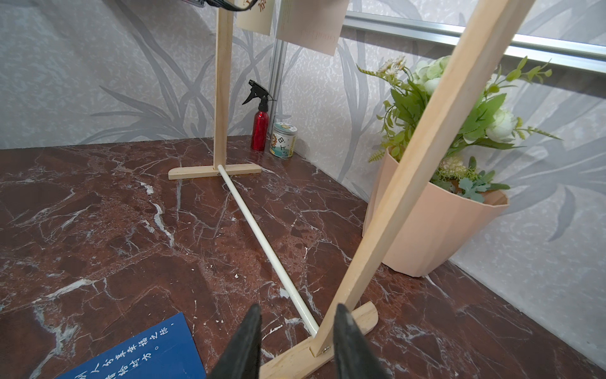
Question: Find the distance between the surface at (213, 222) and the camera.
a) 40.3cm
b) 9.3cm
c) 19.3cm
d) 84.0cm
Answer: a

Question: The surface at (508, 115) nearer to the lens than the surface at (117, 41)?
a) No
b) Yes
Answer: b

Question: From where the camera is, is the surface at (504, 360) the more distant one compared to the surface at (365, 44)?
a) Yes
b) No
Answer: b

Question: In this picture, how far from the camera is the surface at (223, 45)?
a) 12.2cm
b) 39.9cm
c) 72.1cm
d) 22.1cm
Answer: b

